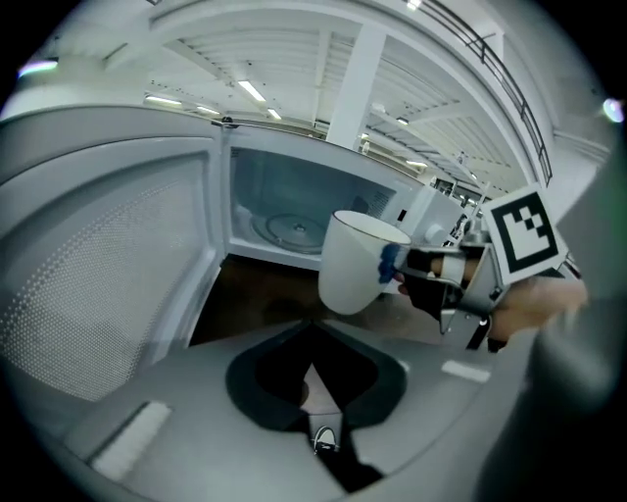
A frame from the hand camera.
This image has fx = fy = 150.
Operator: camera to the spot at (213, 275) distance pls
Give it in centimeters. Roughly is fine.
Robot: The camera is separated from the spot at (213, 275) by 22 centimeters.
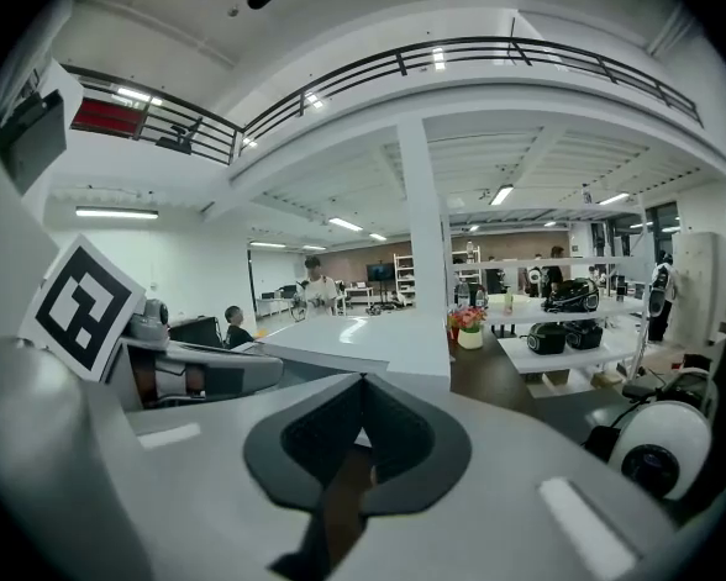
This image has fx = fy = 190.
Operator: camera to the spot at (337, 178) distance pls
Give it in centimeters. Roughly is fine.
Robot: The camera is separated from the spot at (337, 178) by 242 centimeters.
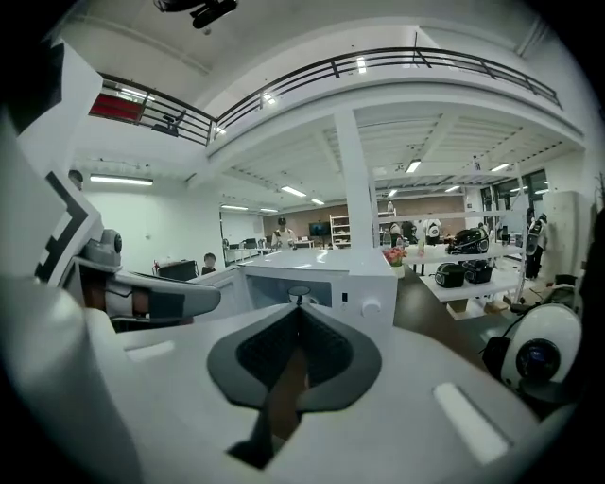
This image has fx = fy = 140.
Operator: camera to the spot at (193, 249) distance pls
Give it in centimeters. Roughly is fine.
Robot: The camera is separated from the spot at (193, 249) by 299 centimeters.
